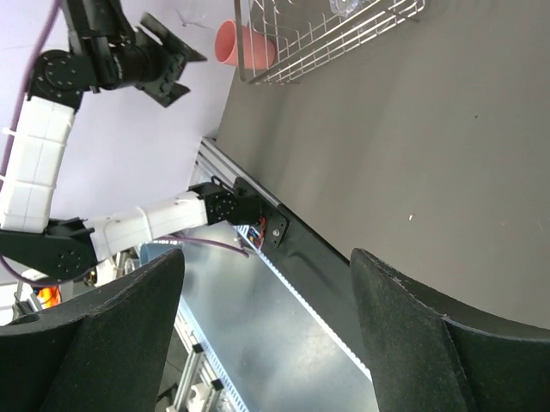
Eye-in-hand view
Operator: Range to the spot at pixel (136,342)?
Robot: Depth: 0.096 m.
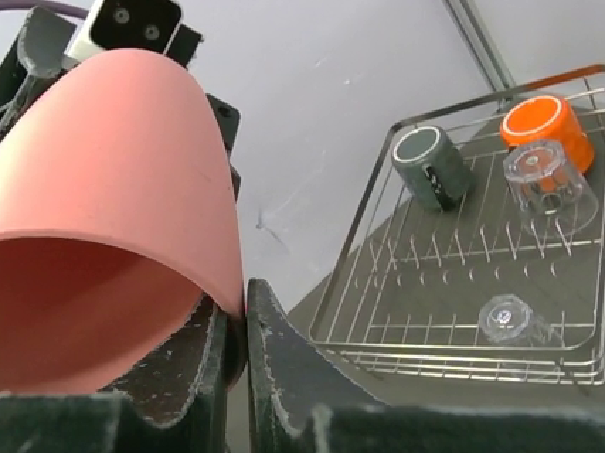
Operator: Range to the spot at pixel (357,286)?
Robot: Depth: 0.808 m.
